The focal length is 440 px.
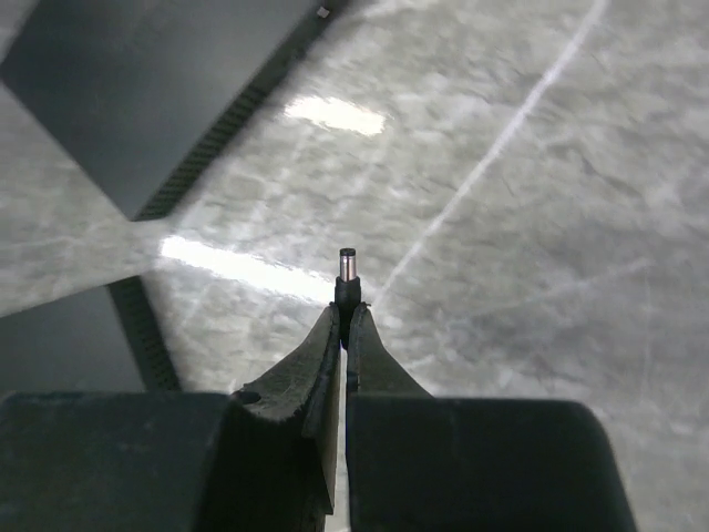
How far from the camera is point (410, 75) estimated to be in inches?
7.69

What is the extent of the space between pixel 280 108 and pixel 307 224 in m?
0.057

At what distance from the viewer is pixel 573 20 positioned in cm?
18.0

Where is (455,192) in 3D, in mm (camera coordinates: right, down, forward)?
(43, -33, 200)

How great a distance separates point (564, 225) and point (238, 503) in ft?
0.624

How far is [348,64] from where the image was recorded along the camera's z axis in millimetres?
199

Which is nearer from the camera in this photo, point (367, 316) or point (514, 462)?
point (514, 462)

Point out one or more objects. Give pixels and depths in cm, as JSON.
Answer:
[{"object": "black barrel plug", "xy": [347, 273], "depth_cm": 14.0}]

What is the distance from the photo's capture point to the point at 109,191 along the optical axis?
0.671 ft

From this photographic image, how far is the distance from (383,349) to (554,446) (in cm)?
7.4

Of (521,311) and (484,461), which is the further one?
(521,311)

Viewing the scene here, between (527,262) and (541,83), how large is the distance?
0.256ft

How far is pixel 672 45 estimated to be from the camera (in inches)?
6.91

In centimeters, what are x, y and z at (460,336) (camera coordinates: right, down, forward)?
(4.7, 3.5, 21.2)

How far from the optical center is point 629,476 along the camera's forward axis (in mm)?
207

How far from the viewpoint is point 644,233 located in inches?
7.44

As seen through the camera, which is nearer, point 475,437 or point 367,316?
point 475,437

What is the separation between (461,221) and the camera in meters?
0.202
